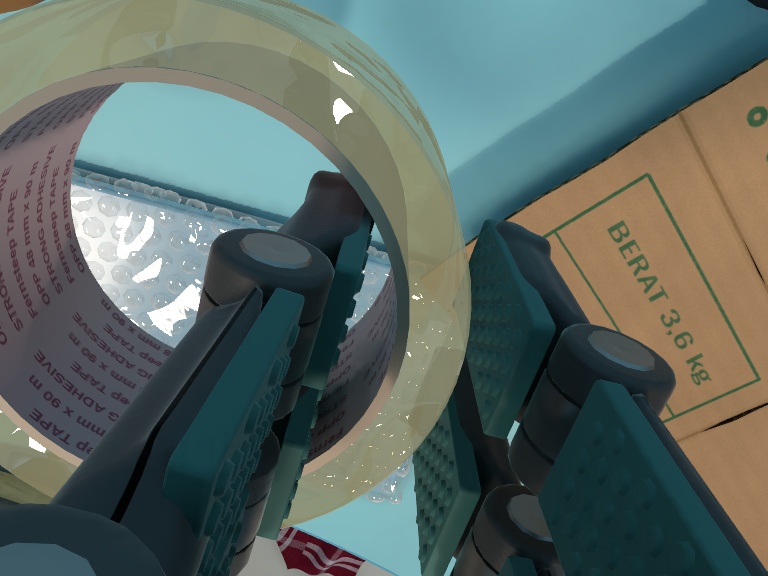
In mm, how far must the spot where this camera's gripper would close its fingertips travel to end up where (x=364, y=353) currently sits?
21

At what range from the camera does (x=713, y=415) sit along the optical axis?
0.267 m

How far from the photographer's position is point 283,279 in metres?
0.081

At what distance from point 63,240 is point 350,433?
8.2 cm

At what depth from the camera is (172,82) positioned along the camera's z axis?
10.2 centimetres

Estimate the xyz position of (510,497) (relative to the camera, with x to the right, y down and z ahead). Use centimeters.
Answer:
(2.0, 3.2, 10.6)

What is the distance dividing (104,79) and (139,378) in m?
0.078

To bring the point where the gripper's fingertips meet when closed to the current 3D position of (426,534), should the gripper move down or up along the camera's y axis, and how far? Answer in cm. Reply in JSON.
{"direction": "down", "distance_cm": 2.9}

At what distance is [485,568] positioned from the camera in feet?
0.331

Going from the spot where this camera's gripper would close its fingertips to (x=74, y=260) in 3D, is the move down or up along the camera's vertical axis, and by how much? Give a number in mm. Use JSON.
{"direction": "up", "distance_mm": 18}

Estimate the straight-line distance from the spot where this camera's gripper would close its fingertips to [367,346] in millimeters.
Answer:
22

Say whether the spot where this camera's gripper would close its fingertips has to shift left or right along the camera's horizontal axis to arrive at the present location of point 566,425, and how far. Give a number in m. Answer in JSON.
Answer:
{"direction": "right", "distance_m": 0.022}

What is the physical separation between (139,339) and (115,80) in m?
0.082

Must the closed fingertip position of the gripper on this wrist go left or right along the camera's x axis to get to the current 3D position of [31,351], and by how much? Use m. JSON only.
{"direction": "left", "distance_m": 0.072}

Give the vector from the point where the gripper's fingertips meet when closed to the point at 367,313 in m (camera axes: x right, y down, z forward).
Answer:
(-0.006, -0.006, 0.039)

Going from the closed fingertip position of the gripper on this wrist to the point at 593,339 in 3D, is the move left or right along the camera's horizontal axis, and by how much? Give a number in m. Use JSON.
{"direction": "right", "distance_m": 0.026}

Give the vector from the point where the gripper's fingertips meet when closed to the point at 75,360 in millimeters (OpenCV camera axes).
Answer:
(-68, 4, 18)

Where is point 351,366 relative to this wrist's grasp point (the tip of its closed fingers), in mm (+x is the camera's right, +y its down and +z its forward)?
(-9, 5, 22)

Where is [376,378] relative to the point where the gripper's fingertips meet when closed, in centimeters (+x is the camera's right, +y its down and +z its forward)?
(-0.3, 0.5, 0.1)

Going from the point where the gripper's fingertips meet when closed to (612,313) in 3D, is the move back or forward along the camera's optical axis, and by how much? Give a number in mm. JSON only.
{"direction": "forward", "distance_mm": 122}
